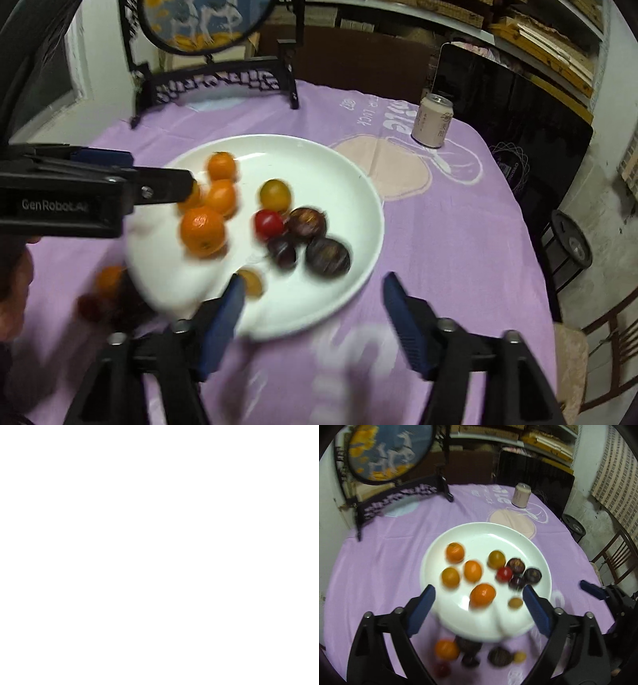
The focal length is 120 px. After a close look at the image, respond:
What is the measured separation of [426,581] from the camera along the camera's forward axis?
19.1cm

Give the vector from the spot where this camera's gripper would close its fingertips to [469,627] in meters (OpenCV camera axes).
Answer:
(-0.014, 0.082, 0.032)

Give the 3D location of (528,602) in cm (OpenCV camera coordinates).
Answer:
(4.5, 4.5, 9.7)

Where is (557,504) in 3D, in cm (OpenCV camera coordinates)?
(96.1, -58.0, 117.5)

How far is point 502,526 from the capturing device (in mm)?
300

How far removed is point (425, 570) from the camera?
0.203 metres

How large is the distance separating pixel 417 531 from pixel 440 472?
0.808ft

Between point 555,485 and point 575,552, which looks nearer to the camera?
point 575,552

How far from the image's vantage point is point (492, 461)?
0.875 meters

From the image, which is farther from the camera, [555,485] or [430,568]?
[555,485]

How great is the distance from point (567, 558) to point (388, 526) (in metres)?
0.570

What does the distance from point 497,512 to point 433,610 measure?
0.348m

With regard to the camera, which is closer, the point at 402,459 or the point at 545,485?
the point at 402,459

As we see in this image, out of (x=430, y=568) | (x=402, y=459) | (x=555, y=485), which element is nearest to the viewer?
(x=430, y=568)

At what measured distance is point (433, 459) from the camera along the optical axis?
768 mm

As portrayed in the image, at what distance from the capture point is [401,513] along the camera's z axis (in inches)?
14.12

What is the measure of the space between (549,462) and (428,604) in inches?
56.84

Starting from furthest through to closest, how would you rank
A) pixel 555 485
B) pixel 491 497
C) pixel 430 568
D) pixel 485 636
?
pixel 555 485, pixel 491 497, pixel 430 568, pixel 485 636

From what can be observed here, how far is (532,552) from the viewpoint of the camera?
270 millimetres

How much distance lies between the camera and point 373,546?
0.252 meters

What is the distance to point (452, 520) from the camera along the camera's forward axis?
0.350 m

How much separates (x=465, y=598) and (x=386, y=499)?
0.417 metres

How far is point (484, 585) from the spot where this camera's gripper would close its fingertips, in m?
0.043

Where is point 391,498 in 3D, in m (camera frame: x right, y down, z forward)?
(-0.312, -0.189, 0.325)

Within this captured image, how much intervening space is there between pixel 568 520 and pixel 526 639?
55.16 inches

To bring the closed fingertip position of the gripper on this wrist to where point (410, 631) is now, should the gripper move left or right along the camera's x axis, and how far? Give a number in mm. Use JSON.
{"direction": "left", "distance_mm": 46}

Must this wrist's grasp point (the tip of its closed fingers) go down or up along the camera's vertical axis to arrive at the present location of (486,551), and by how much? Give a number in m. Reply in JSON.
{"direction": "up", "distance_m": 0.035}
